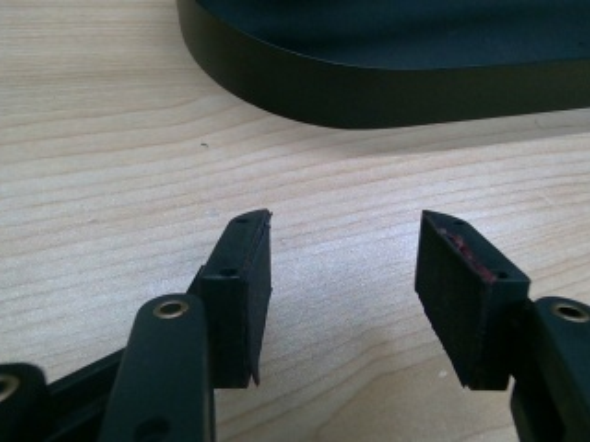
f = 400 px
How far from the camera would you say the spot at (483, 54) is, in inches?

7.7 inches

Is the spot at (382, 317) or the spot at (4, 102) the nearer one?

The spot at (382, 317)

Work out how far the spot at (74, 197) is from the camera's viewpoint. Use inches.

5.2 inches

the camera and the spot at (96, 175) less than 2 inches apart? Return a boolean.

False

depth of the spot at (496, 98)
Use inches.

6.4 inches

